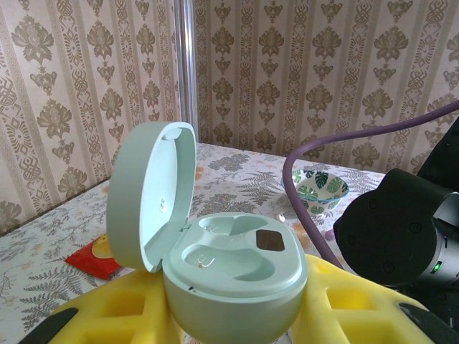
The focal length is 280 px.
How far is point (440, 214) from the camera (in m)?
0.152
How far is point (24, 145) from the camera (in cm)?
48.0
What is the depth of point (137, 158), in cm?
7.1
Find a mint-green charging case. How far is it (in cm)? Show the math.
Location: (234, 266)
Edges: (118, 156), (285, 331)
Span in pixels = √((285 - 118)² + (331 - 156)²) = 242 px
True span ≈ 6.2 cm
Distance = focal length · true span / span in pixels = 280 · 6.2 / 242 = 7.2 cm
